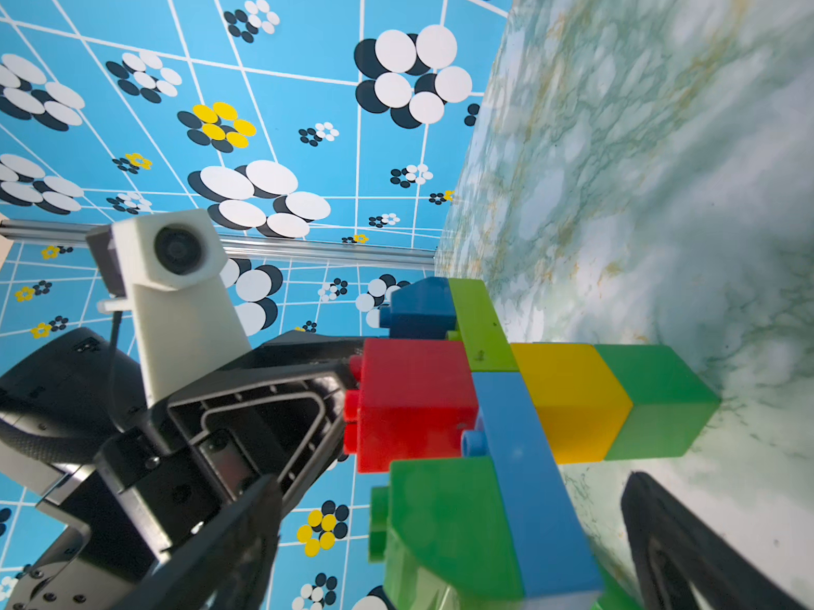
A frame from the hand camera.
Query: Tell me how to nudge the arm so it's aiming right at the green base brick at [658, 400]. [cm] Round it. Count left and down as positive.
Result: -8, +0
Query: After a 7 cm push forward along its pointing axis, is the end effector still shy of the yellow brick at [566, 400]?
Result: no
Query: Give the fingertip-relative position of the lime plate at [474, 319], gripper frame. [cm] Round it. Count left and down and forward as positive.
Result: -1, -1, +7
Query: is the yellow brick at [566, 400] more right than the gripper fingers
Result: yes
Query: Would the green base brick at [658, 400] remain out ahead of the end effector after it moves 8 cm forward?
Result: no
